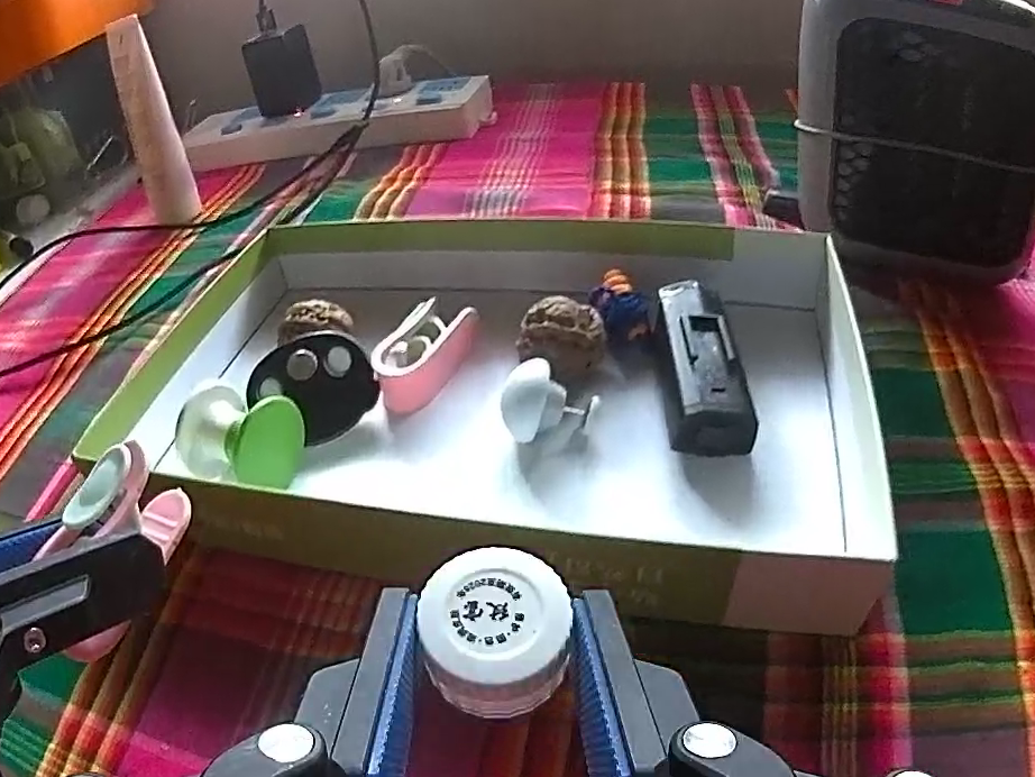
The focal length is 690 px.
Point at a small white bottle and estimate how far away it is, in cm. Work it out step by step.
Location: (494, 639)
Opposite edges: (495, 548), (495, 719)
Apparent size = 719 - 548 = 171 px
Real size: about 3.0 cm
Distance = focal length * real size / apparent size = 690 * 3.0 / 171 = 12.1 cm
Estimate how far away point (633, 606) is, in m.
0.167
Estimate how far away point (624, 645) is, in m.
0.102
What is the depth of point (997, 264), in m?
0.231
